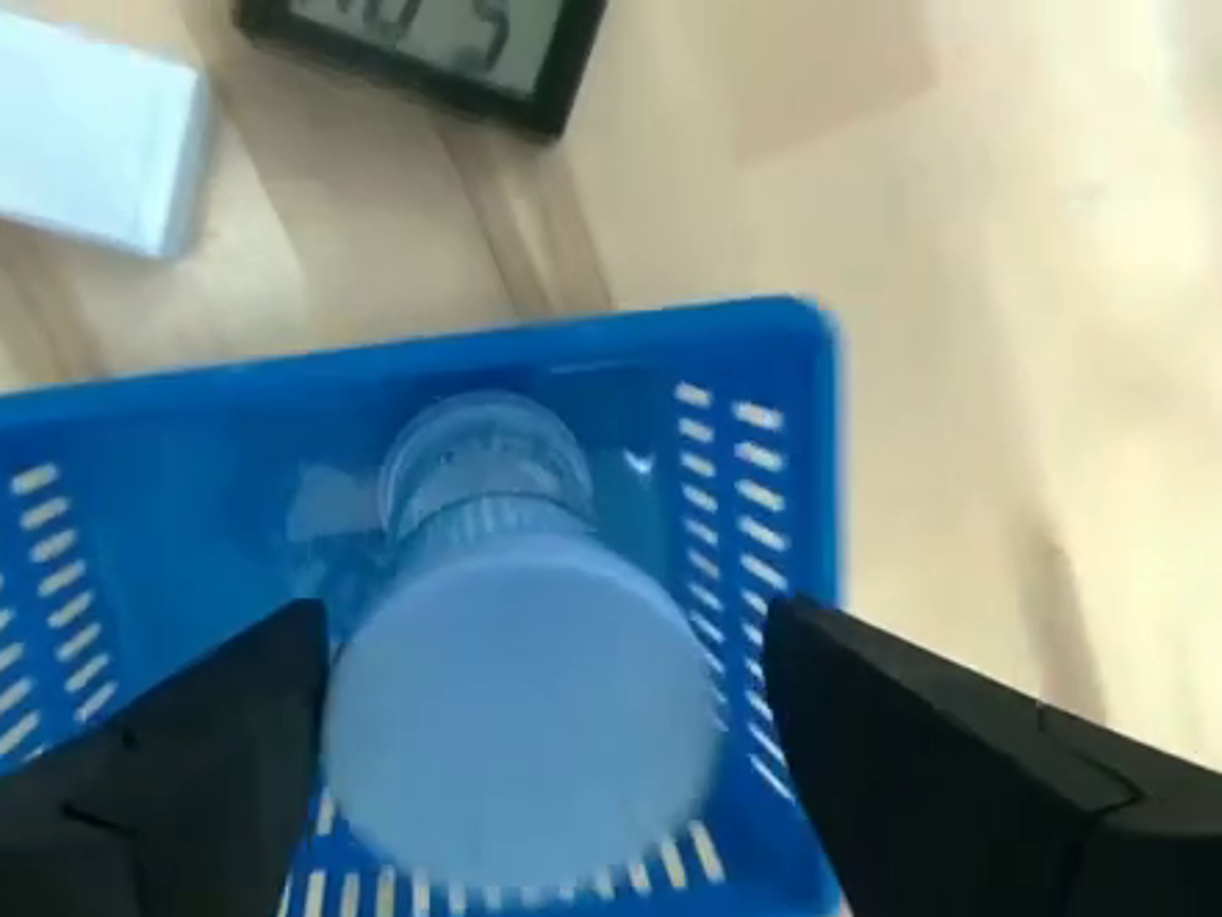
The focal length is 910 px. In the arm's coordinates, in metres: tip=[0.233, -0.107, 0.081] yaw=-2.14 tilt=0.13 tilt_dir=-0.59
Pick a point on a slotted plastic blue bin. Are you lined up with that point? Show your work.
Slotted plastic blue bin: at (87, 524)
Where the gripper would land: (567, 645)
Offset right in the picture ≈ -0.094 m
Offset up in the picture ≈ -0.008 m (measured in the arm's xy plane; from this camera angle, the point appears above the landing spot)
Picture right, in the arm's axes = (cos(yaw), sin(yaw)) = (cos(-2.14), sin(-2.14)) = (-0.539, -0.842)
Picture up, in the arm's axes = (-sin(yaw), cos(yaw)) = (0.842, -0.539)
Move = offset right * picture right + offset up * picture up = -0.094 * (-0.539, -0.842) + (-0.008) * (0.842, -0.539) = (0.044, 0.083) m
Goal = tip + move = (0.233, -0.107) + (0.044, 0.083) = (0.277, -0.024) m
Distance to move = sqrt(0.044^2 + 0.083^2) = 0.094 m
Lined up (within 0.02 m)? 0.094 >= 0.02, so no
